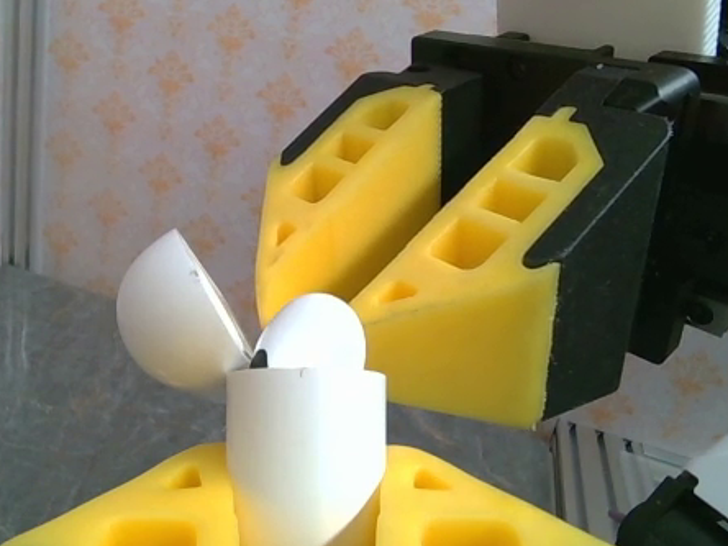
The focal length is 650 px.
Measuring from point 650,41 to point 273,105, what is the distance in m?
0.607

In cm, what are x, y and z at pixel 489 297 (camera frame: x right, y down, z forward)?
(2.0, 0.4, 10.5)

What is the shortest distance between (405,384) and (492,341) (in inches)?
0.65

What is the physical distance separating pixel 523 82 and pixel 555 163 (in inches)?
1.47

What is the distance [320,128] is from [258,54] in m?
0.602

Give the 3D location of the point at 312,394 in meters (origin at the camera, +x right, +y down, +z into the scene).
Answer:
(-0.006, 0.013, 0.072)

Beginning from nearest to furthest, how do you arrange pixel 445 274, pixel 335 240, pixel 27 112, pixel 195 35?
pixel 445 274 → pixel 335 240 → pixel 195 35 → pixel 27 112

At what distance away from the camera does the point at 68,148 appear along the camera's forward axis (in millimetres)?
794

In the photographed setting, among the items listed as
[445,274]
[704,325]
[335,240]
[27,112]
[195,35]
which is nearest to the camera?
[445,274]

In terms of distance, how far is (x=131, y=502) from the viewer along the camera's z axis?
0.069 metres

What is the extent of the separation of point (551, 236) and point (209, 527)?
6.9 cm

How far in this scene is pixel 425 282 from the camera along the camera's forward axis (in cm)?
10.9

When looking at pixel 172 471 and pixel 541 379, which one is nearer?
pixel 172 471

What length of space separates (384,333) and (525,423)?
0.033 metres

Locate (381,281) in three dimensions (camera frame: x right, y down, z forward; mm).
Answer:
(3, 1, 112)

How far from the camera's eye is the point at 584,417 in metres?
0.752

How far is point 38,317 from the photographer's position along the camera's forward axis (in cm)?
70.7

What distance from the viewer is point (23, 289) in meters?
0.758

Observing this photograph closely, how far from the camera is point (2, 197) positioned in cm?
80.4

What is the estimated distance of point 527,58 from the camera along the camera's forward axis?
150 millimetres

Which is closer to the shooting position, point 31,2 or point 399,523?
point 399,523

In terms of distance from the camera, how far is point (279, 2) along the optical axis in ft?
2.228

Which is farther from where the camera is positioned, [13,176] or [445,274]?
[13,176]
